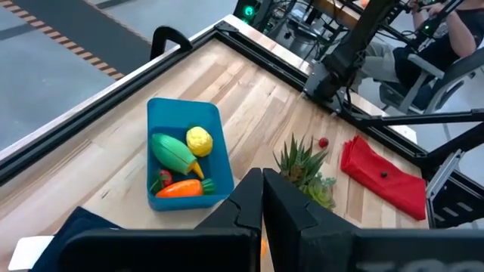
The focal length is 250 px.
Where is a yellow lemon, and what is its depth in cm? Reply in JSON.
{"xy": [200, 141], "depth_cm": 42.6}
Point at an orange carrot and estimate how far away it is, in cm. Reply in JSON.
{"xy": [181, 188], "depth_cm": 37.1}
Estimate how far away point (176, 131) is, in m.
0.476
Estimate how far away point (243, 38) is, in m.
0.756
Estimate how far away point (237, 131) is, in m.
0.538
